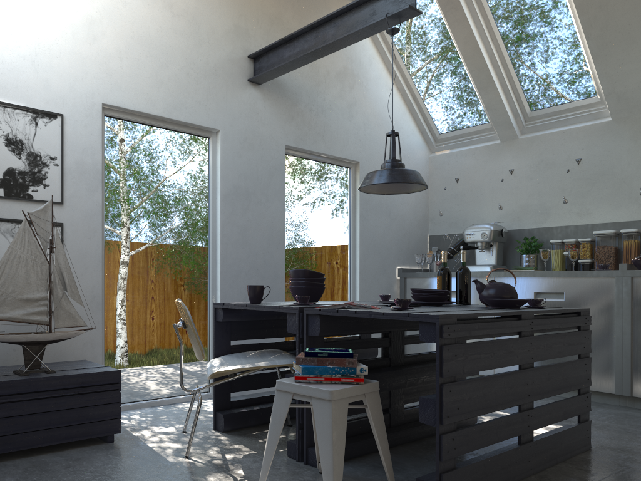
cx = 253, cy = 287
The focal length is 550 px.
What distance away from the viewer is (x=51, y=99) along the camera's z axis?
138 inches

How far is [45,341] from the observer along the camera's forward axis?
3.00 meters

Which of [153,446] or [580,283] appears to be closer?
[153,446]

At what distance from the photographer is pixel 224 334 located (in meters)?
3.43

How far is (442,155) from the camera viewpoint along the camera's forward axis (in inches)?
235

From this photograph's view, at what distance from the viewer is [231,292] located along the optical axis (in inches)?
173

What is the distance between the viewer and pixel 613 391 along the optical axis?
422 cm

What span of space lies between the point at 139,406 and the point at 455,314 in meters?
2.51

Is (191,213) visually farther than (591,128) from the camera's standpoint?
No

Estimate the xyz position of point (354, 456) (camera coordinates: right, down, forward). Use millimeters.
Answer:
(523, 887, 2864)

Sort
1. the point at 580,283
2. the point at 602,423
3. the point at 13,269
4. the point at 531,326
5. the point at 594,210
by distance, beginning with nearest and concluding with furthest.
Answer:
the point at 531,326 → the point at 13,269 → the point at 602,423 → the point at 580,283 → the point at 594,210

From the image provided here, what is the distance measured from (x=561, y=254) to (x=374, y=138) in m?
2.04

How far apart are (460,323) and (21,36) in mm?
3053

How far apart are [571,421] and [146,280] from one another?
3114 millimetres

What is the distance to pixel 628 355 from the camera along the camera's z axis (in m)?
4.12

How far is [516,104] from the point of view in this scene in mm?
5192

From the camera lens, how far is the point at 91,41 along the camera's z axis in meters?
3.67

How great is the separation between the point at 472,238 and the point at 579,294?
3.75 feet

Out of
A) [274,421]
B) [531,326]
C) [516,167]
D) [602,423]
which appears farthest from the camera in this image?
[516,167]

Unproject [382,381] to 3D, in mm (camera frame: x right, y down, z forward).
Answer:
(702, 514, 2981)

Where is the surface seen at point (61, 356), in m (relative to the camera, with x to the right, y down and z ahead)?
(-1.25, 0.45, 3.55)

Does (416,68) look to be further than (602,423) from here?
Yes

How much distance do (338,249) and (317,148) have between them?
0.98 metres
